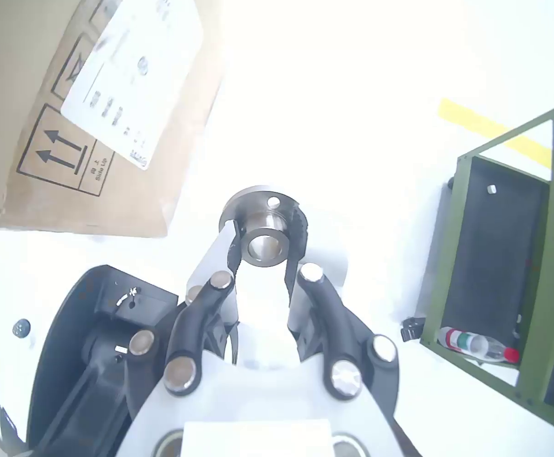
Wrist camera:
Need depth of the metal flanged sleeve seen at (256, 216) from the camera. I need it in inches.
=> That's 4.8 inches.
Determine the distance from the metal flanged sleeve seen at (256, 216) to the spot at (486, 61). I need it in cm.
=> My estimate is 154.0 centimetres.
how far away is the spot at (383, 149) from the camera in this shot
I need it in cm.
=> Looks like 24.7 centimetres.
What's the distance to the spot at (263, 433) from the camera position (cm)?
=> The spot at (263, 433) sits about 4.7 centimetres away.
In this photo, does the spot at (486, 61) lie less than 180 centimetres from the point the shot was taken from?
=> yes
